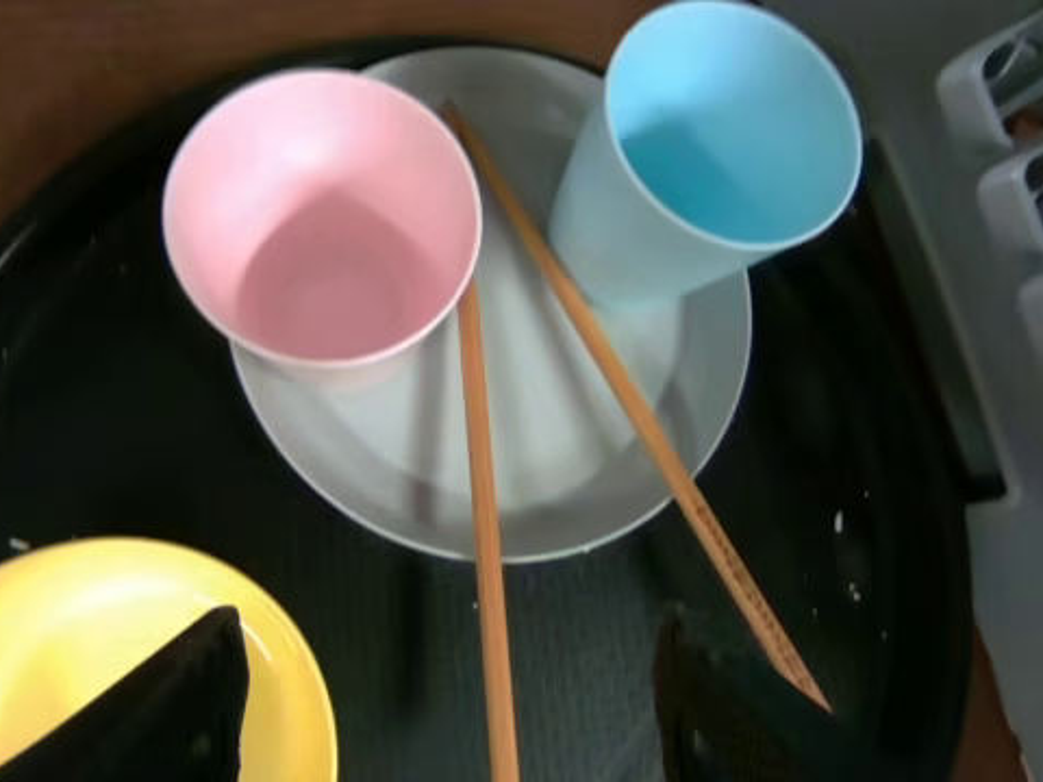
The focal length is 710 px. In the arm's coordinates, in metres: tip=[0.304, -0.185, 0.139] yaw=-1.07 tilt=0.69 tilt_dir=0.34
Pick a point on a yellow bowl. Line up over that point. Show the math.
Yellow bowl: at (35, 637)
Spot straight below the gripper: (394, 586)
Error right in the image ≈ -0.106 m
Error up in the image ≈ -0.014 m
Image right, in the arm's axes = (cos(yaw), sin(yaw)) = (cos(-1.07), sin(-1.07)) = (0.480, -0.877)
Image up, in the arm's axes = (-sin(yaw), cos(yaw)) = (0.877, 0.480)
Move = error right * image right + error up * image up = -0.106 * (0.480, -0.877) + (-0.014) * (0.877, 0.480) = (-0.063, 0.086) m
New position = tip + move = (0.304, -0.185) + (-0.063, 0.086) = (0.241, -0.099) m
Length of the move = sqrt((-0.063)^2 + 0.086^2) = 0.107 m
Lined up before moving (within 0.02 m)? 0.107 >= 0.02, so no
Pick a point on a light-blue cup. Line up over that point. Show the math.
Light-blue cup: at (711, 172)
Spot straight below the gripper: (394, 586)
Error right in the image ≈ 0.100 m
Error up in the image ≈ 0.137 m
Image right, in the arm's axes = (cos(yaw), sin(yaw)) = (cos(-1.07), sin(-1.07)) = (0.480, -0.877)
Image up, in the arm's axes = (-sin(yaw), cos(yaw)) = (0.877, 0.480)
Move = error right * image right + error up * image up = 0.100 * (0.480, -0.877) + 0.137 * (0.877, 0.480) = (0.168, -0.022) m
New position = tip + move = (0.304, -0.185) + (0.168, -0.022) = (0.472, -0.207) m
Length of the move = sqrt(0.168^2 + (-0.022)^2) = 0.169 m
Lined up before moving (within 0.02 m)? 0.169 >= 0.02, so no
